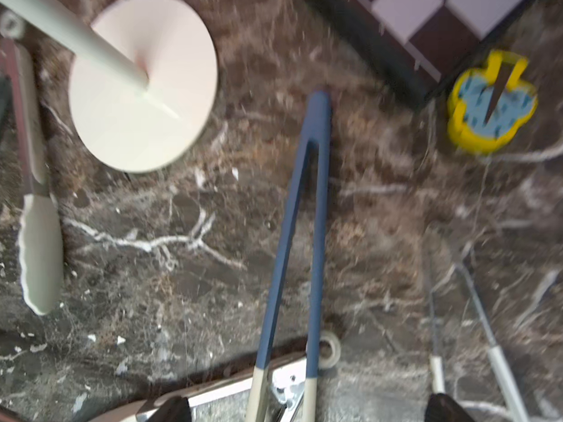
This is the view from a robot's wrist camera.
(1) Is your hand currently to the right of the chessboard at (417, 11)? Yes or no?
Solution: no
(2) Could the fingertips reach the yellow toy by traveling at most 6 inches in a straight line? Yes or no?
Solution: no
(3) Say whether the chessboard at (417, 11) appears up or down from the yellow toy in the image.
Solution: up
